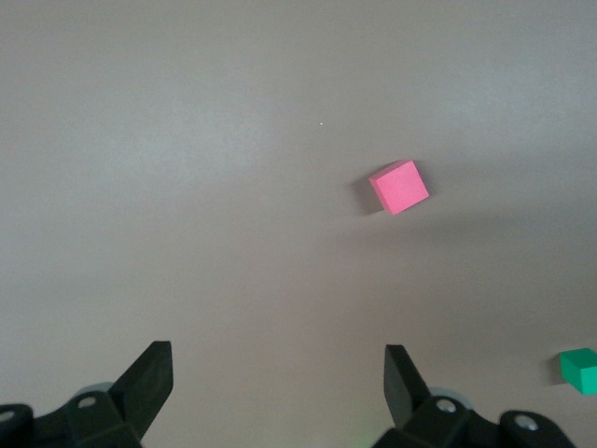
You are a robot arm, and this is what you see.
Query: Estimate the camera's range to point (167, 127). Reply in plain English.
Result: The depth is 573 mm.
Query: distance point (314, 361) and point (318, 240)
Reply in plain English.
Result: 223 mm or so.
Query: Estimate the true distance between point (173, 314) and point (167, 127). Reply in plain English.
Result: They're about 318 mm apart.
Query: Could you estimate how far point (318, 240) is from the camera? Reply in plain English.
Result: Close to 603 mm.
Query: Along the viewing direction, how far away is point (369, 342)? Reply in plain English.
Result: It's roughly 636 mm from the lens.
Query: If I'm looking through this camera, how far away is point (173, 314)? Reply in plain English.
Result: Depth: 635 mm.
